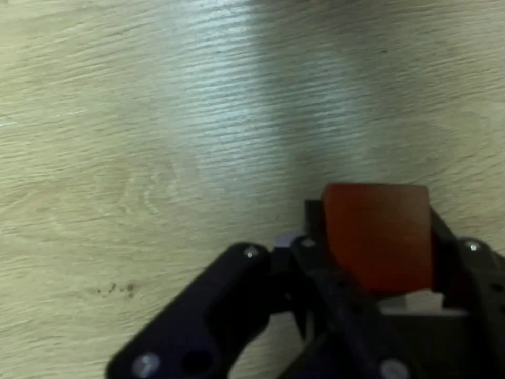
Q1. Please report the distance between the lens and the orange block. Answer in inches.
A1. Its depth is about 5.5 inches.

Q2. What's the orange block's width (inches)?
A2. Roughly 1.5 inches.

